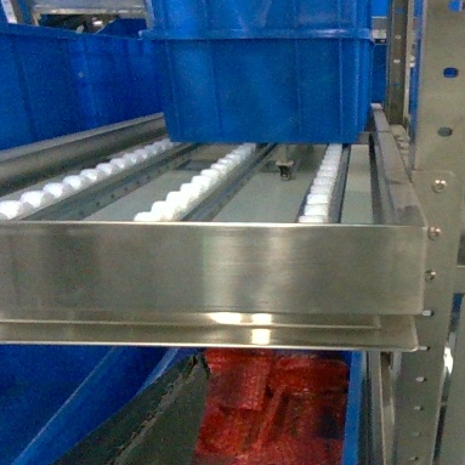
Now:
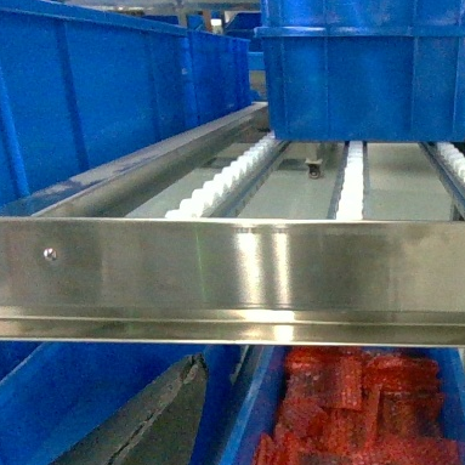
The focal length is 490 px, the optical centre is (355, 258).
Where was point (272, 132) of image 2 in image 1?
[166, 135]
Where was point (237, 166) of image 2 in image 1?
[100, 168]
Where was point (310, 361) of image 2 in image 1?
[220, 361]
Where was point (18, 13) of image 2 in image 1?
out of view
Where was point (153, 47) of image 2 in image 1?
[28, 51]
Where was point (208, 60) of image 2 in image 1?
[111, 63]
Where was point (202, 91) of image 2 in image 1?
[103, 95]
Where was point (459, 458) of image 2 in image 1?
[343, 459]
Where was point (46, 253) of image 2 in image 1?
out of view
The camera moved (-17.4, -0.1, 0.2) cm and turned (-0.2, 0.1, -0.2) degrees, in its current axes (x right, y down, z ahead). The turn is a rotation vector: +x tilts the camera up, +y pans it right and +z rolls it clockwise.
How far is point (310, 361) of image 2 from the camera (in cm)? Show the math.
Same point in image 1: (220, 361)
Lens distortion: small
Corrected for the turn = (220, 361) rotated by (0.2, -0.1, 0.2) degrees = (219, 359)
Parallax in x = 219 - 310 = -91 px
Pixels from centre = 219 - 355 = -136 px
Depth = (focal length · move right - pixels from centre · move ahead) / parallax = (490 · (-17.4) - (-136) · 0.2) / (-91) = (-8526 - (-27.2)) / (-91) = -8498.8 / (-91) = 93.4 cm
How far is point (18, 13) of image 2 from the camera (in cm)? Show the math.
Same point in image 1: out of view, so can't triangulate
Estimated depth ≈ 40.0 cm
